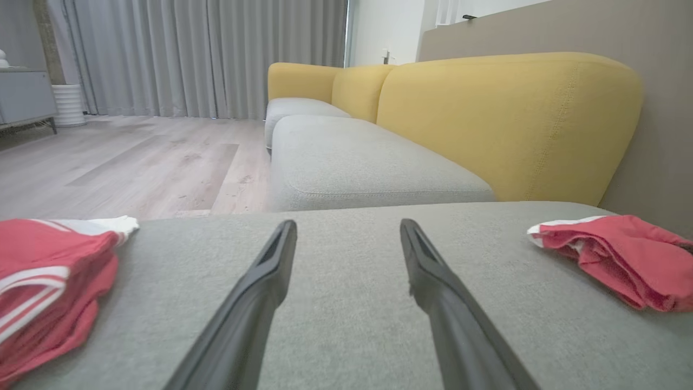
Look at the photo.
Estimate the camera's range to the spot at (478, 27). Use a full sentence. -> In this image, the depth of the spot at (478, 27) is roughly 1.216 metres.
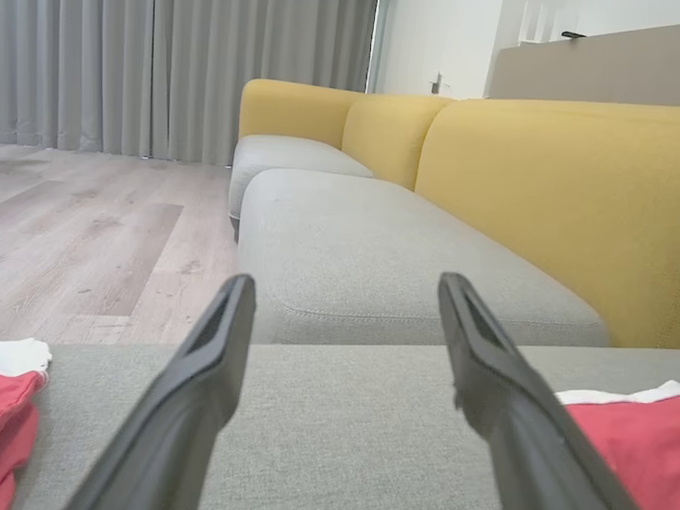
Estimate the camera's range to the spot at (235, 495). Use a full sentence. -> In this image, the depth of the spot at (235, 495) is roughly 0.255 metres.
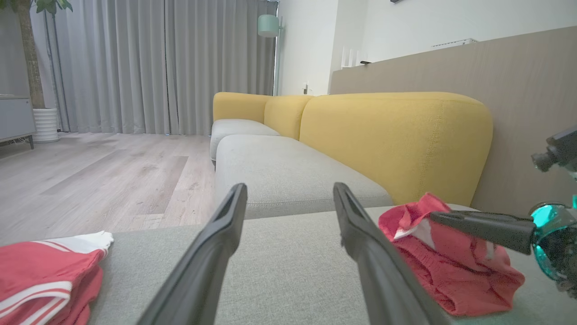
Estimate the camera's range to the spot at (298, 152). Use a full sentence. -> In this image, the depth of the spot at (298, 152) is roughly 1.074 metres.
